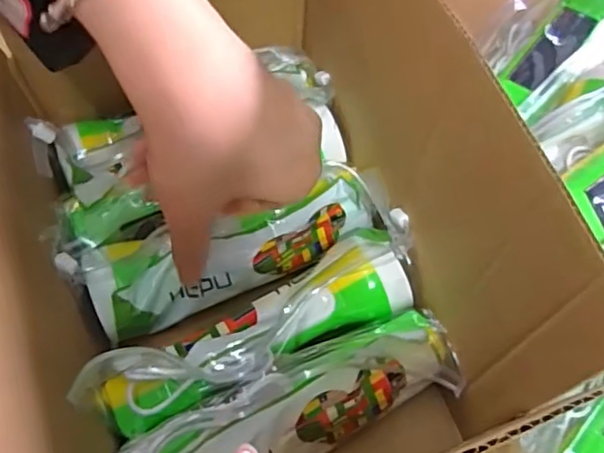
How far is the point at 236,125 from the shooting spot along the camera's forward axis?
0.227m

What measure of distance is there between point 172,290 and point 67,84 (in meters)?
0.140

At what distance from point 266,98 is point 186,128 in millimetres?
35

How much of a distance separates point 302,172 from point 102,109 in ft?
0.575

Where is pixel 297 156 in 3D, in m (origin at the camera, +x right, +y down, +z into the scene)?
(-0.002, -0.031, 0.262)

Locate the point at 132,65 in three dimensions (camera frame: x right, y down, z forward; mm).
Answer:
(-59, -56, 206)

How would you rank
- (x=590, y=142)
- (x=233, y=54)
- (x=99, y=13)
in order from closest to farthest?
1. (x=99, y=13)
2. (x=233, y=54)
3. (x=590, y=142)

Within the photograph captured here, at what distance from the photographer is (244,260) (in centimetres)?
33.8

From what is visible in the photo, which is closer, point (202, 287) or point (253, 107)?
point (253, 107)

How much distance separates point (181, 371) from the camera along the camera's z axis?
295mm

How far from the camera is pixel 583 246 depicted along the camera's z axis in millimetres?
187

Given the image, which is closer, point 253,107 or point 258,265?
point 253,107

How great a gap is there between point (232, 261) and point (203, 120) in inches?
5.06

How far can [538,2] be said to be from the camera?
0.485 meters

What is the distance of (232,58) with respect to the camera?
0.709ft

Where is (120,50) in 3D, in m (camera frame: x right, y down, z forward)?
(-0.062, -0.060, 0.203)

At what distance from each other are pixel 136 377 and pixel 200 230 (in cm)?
7.8

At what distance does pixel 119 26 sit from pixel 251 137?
64mm

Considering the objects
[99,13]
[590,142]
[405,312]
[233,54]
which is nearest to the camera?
[99,13]

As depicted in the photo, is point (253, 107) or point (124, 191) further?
point (124, 191)

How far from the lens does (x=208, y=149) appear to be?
0.230 m

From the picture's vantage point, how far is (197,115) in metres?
0.220

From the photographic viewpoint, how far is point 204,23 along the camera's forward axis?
0.208m
